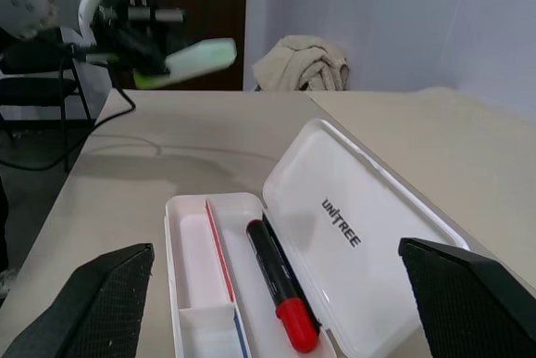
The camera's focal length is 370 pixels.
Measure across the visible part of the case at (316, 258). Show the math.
Physical size ~ 15.8 cm
Edge pixels: (174, 338), (420, 201)
Size in the image = sqrt((420 - 174)**2 + (338 - 201)**2) = 282 px
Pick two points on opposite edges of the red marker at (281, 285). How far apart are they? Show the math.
Physical size ~ 1.6 cm
Edge pixels: (270, 291), (292, 281)
Size in the image = sqrt((292 - 270)**2 + (291 - 281)**2) = 24 px
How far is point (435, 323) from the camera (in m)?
0.084
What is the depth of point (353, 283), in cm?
22.3
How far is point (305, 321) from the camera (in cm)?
21.8
